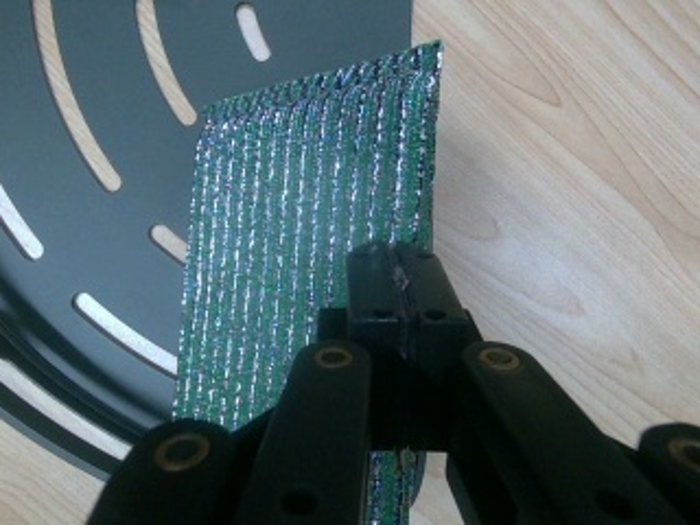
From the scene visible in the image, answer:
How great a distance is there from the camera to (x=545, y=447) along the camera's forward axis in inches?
2.16

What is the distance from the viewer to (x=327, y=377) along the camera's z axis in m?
0.07

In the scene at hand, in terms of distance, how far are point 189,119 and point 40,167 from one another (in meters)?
0.06

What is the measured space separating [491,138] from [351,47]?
0.234 ft

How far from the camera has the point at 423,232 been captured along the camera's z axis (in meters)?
0.12

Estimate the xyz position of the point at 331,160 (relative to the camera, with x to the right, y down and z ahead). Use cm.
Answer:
(-0.5, -2.9, 13.8)

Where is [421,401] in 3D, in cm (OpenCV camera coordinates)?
(1.2, 2.4, 8.1)

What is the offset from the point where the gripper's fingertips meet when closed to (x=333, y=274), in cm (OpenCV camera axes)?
(-1.1, -0.3, 2.1)

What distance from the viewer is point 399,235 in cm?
12.0

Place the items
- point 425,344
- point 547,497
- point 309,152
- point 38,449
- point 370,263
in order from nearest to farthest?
point 547,497 < point 425,344 < point 370,263 < point 309,152 < point 38,449

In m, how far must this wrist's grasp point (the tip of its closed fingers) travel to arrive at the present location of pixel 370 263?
0.01

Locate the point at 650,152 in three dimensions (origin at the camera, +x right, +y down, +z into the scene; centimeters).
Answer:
(13.5, -5.0, 21.4)

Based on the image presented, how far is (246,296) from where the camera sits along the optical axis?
159 mm

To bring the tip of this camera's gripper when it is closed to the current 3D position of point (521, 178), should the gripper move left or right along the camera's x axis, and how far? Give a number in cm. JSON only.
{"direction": "right", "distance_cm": 6.8}

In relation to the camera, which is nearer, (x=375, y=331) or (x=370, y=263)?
(x=375, y=331)

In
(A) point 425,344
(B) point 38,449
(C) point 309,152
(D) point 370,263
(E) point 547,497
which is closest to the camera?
(E) point 547,497

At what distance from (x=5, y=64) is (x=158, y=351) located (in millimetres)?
129

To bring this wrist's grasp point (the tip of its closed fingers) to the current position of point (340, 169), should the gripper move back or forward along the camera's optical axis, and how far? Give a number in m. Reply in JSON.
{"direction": "forward", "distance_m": 0.023}

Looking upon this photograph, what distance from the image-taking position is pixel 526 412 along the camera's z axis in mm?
61

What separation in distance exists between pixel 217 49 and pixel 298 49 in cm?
3.3

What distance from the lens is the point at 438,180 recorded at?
0.20 meters

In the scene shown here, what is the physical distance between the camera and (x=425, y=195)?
0.12m

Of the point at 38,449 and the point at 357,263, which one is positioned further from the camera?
the point at 38,449

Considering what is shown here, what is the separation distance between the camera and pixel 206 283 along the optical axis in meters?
0.17

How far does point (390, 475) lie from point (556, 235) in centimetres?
15.3

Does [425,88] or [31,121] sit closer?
[425,88]

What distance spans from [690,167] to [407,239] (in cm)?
17.4
